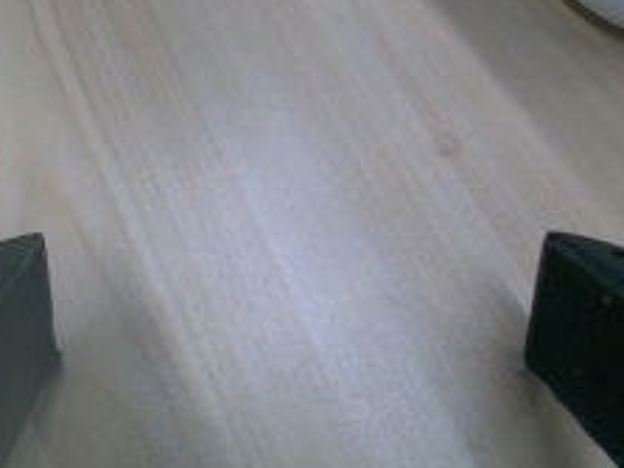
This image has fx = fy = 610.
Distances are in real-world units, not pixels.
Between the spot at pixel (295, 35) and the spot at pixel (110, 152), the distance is 5 centimeters.
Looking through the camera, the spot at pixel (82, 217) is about 11 centimeters away.
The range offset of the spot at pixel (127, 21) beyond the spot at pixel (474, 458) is 4 centimeters.
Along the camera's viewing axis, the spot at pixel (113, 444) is 9 centimeters out.
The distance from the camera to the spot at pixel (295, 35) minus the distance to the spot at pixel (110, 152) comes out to 2 centimeters.
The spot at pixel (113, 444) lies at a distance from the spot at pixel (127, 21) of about 9 centimeters.
